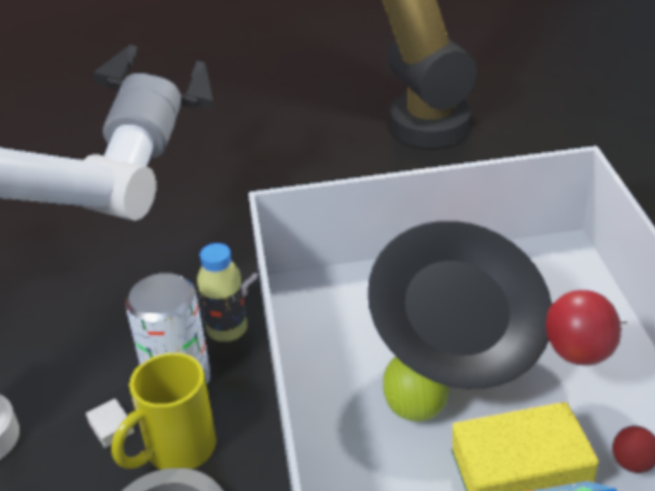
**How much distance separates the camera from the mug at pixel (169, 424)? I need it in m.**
0.844 m

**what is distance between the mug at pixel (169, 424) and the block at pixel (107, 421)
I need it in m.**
0.104 m

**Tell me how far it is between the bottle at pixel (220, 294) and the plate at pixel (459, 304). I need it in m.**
0.247 m

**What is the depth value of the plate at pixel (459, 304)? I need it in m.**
0.927 m

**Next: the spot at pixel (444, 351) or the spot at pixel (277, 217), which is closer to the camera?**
the spot at pixel (444, 351)

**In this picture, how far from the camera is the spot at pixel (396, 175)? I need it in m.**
1.033 m

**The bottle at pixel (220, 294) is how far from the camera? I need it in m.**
0.974 m

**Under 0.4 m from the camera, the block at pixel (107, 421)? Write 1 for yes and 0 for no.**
0

